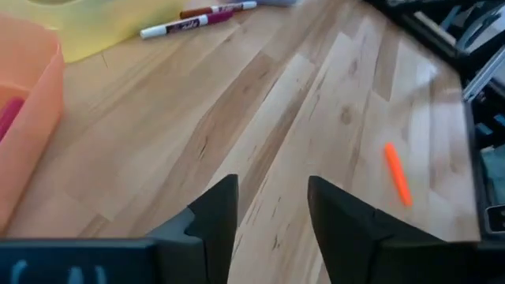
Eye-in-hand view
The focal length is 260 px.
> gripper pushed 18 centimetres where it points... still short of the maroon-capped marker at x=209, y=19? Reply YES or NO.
YES
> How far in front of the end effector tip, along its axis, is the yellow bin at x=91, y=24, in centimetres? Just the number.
14.1
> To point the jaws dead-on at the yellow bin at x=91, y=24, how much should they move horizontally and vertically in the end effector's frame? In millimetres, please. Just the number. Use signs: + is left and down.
[149, -79]
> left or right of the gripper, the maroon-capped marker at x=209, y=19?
left
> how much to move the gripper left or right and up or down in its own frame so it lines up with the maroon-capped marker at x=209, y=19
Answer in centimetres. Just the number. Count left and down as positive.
[6.9, -9.5]
